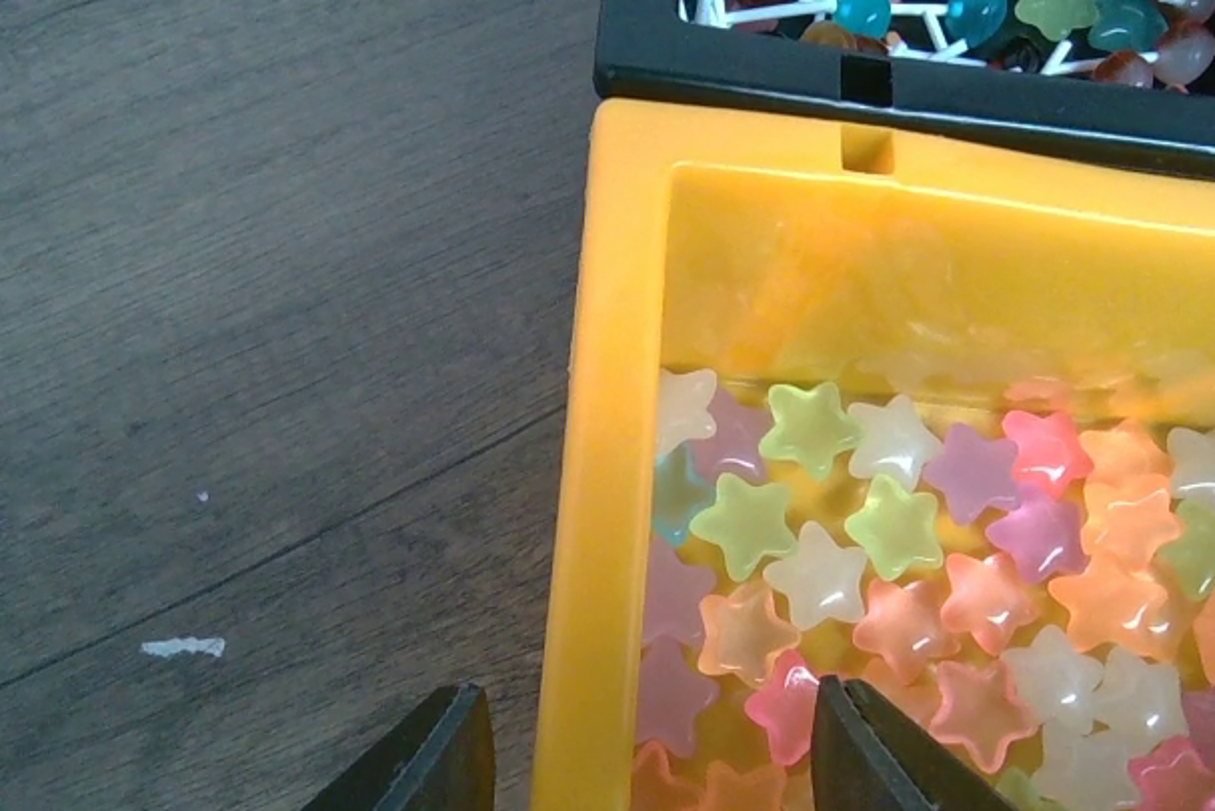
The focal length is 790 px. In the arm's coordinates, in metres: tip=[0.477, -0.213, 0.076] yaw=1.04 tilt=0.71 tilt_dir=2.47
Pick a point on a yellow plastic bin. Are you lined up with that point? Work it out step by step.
Yellow plastic bin: at (763, 247)
Going straight down, the gripper lands at: (653, 729)
Error right in the image ≈ 0.017 m
Error up in the image ≈ 0.067 m
Image right, in the arm's axes = (cos(yaw), sin(yaw)) = (cos(1.04), sin(1.04)) = (0.506, 0.862)
Image up, in the arm's axes = (-sin(yaw), cos(yaw)) = (-0.862, 0.506)
Move = error right × image right + error up × image up = 0.017 × (0.506, 0.862) + 0.067 × (-0.862, 0.506) = (-0.049, 0.049) m
Target = tip + move = (0.477, -0.213) + (-0.049, 0.049) = (0.428, -0.164) m
Length of the move = √((-0.049)² + 0.049²) = 0.069 m
Lined up (within 0.02 m)? 0.069 ≥ 0.02, so no
